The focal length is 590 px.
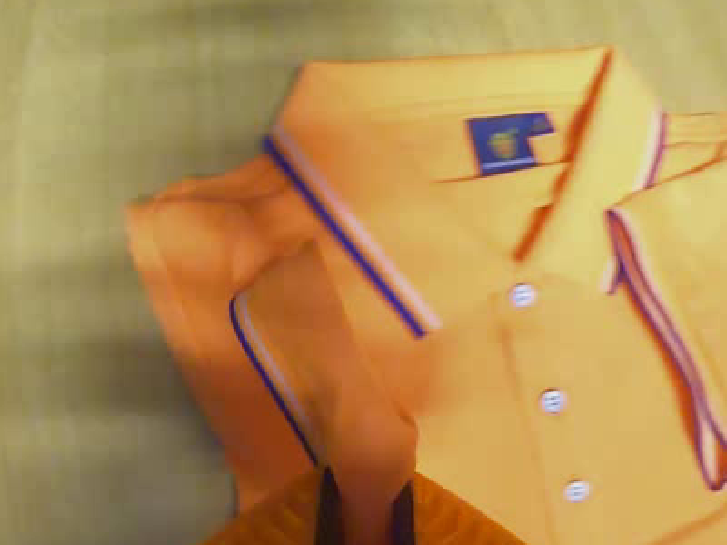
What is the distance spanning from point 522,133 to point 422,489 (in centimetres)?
18.3

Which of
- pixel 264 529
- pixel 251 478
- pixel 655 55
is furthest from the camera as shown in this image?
pixel 655 55

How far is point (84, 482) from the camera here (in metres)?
0.196

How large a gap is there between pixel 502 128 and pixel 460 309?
95 mm

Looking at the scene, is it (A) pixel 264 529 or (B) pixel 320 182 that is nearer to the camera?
(A) pixel 264 529

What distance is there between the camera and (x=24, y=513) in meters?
0.190

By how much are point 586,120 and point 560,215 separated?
58 millimetres

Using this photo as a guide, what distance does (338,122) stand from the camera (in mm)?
237

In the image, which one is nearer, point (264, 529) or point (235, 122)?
point (264, 529)

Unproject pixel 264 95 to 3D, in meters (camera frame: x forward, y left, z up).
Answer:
(0.241, 0.044, 0.088)

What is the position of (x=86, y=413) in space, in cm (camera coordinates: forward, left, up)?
(20.3, 10.8, -6.4)

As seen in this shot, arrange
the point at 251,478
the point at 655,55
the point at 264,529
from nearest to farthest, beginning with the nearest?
1. the point at 264,529
2. the point at 251,478
3. the point at 655,55

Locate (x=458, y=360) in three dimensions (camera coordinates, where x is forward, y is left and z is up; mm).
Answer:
(226, -38, -40)

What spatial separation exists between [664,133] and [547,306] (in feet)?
0.392

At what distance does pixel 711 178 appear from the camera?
0.801 feet

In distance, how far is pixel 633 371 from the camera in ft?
0.756

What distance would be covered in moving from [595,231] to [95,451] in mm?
231

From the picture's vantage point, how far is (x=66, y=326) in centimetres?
21.0

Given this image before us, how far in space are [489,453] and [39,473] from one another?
0.182m

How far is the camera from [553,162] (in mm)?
248

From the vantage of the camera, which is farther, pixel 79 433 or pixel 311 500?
pixel 79 433

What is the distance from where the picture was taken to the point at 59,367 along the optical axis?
20.6 centimetres

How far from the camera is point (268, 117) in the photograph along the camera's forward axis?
0.784ft
